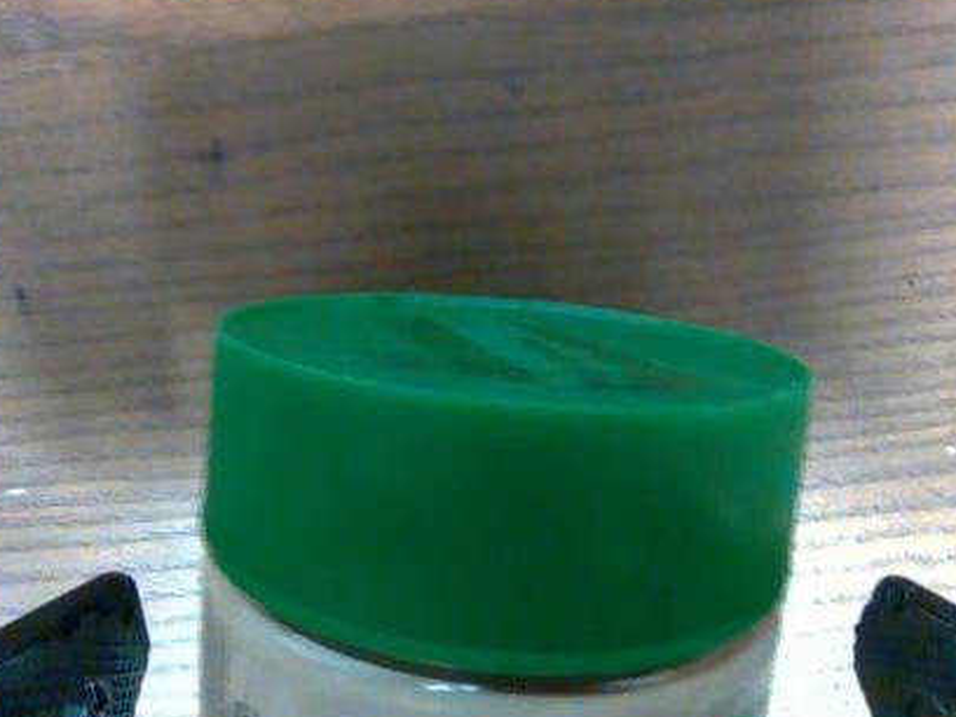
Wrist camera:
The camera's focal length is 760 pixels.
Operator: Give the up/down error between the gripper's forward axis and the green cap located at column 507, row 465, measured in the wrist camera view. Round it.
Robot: 3 cm up
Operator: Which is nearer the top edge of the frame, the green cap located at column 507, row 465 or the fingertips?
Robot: the green cap located at column 507, row 465
